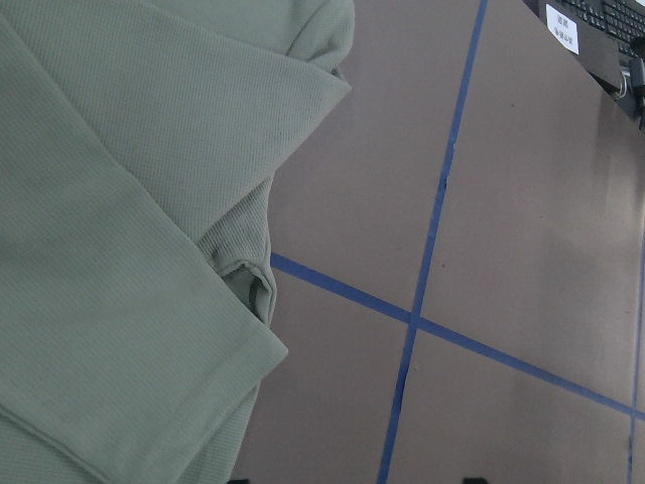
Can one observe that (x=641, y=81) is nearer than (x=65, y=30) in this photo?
No

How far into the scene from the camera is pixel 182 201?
0.291m

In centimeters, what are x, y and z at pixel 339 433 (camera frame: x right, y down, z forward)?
(1.2, 13.8, 34.3)

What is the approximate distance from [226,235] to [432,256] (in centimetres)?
19.6

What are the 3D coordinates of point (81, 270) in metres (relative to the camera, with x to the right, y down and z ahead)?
(-0.131, 0.014, 0.253)

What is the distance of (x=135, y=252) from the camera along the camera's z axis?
271 millimetres

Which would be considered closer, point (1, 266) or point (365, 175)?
point (1, 266)

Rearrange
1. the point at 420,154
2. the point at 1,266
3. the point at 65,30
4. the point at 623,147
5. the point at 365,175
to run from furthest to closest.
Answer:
the point at 623,147, the point at 420,154, the point at 365,175, the point at 65,30, the point at 1,266

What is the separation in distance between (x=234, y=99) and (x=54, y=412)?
0.217 m

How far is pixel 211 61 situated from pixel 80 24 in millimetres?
79

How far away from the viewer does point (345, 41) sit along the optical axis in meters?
0.355

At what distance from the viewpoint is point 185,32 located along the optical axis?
305mm

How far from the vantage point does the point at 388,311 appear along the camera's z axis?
38.2cm

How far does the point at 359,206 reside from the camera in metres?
0.375

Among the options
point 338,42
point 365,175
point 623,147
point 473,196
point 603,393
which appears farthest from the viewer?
point 623,147

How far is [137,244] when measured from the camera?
27.2 centimetres

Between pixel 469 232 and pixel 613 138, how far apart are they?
13.66 inches

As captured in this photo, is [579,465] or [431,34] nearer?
[431,34]

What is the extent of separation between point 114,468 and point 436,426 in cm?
25.9

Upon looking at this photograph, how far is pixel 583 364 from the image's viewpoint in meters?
0.541

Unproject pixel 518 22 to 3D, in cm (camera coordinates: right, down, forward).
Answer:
(22.3, -25.3, 53.3)

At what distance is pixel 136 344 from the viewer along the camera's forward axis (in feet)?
0.878

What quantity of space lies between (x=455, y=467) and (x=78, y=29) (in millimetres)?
430
